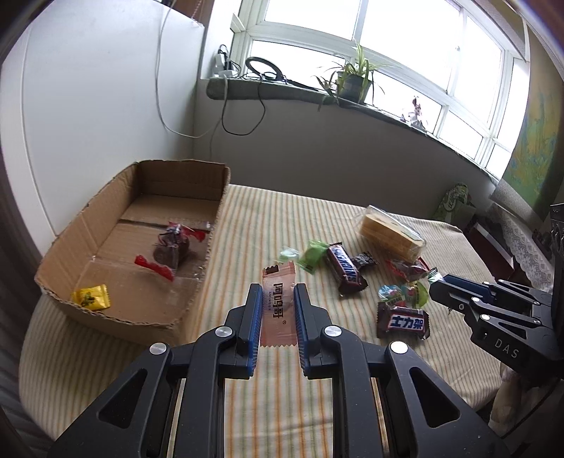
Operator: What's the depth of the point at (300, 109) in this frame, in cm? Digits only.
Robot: 63.1
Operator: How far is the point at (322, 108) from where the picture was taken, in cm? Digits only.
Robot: 62.5
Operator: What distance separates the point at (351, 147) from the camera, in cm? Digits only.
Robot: 70.6
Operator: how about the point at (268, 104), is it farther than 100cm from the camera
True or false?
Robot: false
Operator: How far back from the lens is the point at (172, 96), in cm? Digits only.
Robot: 44.0
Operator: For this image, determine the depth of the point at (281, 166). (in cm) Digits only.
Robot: 75.1
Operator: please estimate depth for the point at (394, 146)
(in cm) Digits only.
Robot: 69.3
